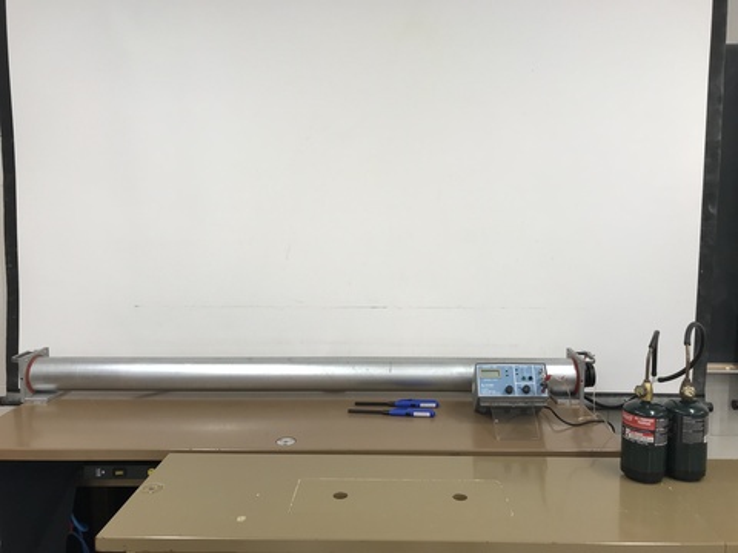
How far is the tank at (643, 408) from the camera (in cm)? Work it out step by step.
Opposite edges: (654, 331), (653, 484)
Real span ≈ 36.3 cm
Apparent span = √((654 − 653)² + (484 − 331)²) = 153 px
Focal length ≈ 600 px
Depth = focal length × real span / apparent span = 600 × 36.3 / 153 = 142.4 cm
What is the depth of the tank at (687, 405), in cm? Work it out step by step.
Opposite edges: (690, 323), (688, 482)
Real span ≈ 38.0 cm
Apparent span = √((690 − 688)² + (482 − 323)²) = 159 px
Depth = focal length × real span / apparent span = 600 × 38.0 / 159 = 143.4 cm
